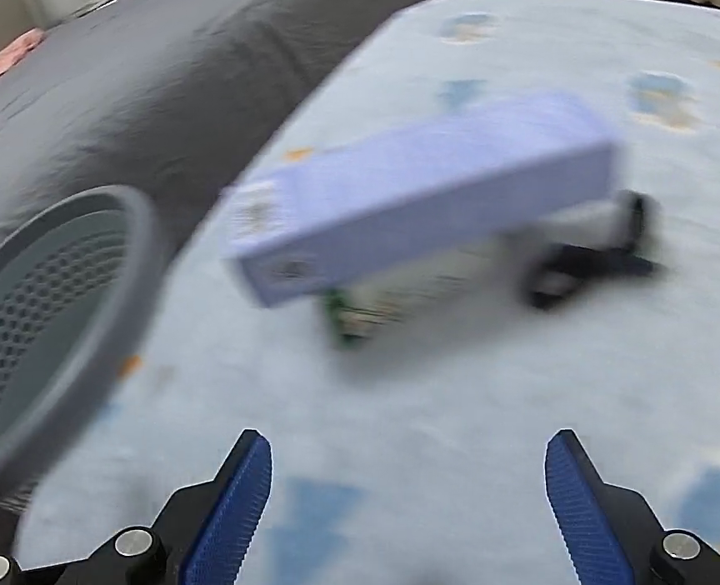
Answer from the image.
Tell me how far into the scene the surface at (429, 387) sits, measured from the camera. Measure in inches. 7.8 in
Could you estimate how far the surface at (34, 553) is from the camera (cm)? 18.7 cm
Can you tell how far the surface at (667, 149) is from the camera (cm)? 25.4 cm
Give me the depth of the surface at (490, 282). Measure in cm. 22.3 cm
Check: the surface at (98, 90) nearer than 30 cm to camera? nope
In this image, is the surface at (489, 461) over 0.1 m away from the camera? yep
